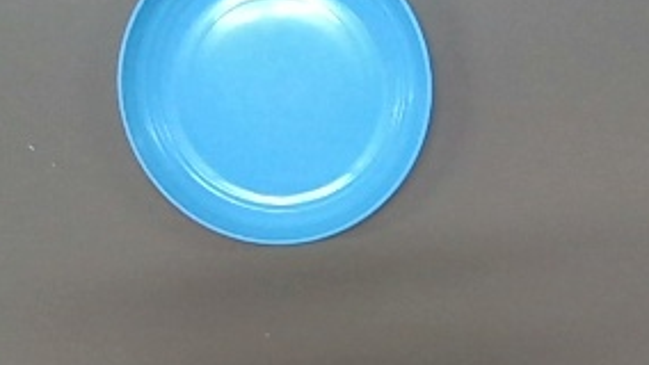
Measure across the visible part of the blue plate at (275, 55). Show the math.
True size ≈ 19.8 cm
Edge pixels: (119, 85), (430, 85)
Size in the image = 430 − 119 = 311 px
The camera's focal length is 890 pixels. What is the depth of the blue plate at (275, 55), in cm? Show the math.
Distance from the camera = focal length × true size / size in the image = 890 × 19.8 / 311 = 56.7 cm
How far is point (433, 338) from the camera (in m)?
0.634
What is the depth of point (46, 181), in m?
0.595
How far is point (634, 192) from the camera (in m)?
0.609
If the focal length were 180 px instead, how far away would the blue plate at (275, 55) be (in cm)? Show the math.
Distance from the camera = focal length × true size / size in the image = 180 × 19.8 / 311 = 11.5 cm
